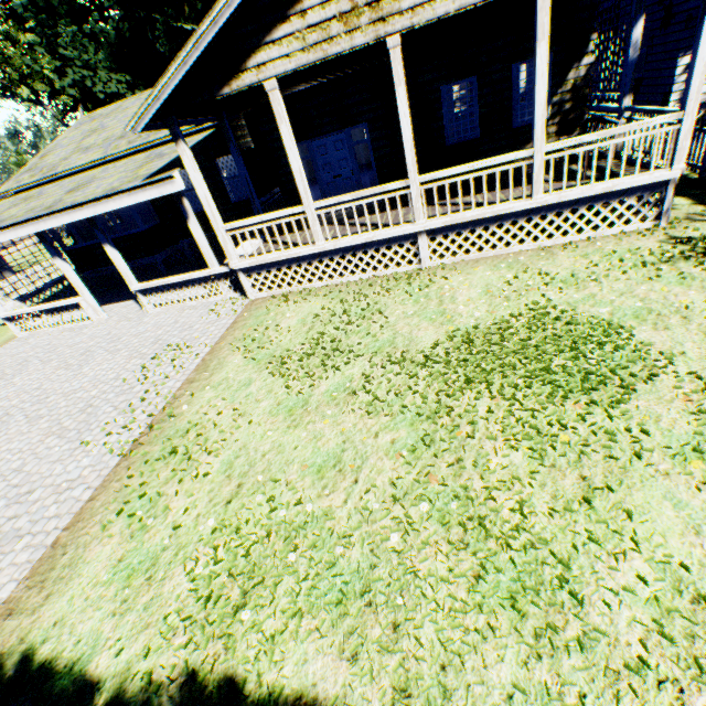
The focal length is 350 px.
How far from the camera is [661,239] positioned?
707 cm

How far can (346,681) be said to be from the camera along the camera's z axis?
276cm

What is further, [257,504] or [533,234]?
[533,234]

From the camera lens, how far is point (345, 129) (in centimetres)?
1065

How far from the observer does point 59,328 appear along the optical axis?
12570 millimetres

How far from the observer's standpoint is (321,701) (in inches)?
106

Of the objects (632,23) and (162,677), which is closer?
(162,677)

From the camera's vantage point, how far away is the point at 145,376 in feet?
25.9

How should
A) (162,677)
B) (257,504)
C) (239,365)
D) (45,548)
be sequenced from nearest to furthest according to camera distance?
(162,677), (257,504), (45,548), (239,365)

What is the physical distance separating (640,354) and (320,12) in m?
7.74

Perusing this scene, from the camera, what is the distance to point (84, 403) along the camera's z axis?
7594 mm

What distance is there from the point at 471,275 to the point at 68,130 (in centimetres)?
1994

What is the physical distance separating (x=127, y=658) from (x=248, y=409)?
10.7ft

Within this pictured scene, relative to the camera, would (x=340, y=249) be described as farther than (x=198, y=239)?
No

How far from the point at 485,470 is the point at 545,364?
2.01 meters

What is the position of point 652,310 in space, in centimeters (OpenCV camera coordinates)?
(458, -65, 540)

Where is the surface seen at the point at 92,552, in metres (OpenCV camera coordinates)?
(-3.23, 2.47, 4.37)

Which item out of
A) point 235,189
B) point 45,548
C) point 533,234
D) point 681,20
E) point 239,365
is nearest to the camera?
point 45,548

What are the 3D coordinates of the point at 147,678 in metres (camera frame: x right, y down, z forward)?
(-1.78, 2.83, 3.06)

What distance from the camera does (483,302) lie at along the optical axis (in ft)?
22.4

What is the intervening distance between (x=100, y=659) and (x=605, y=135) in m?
10.7

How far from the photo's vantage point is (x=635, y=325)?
5215 millimetres

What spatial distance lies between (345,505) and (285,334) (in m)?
4.61
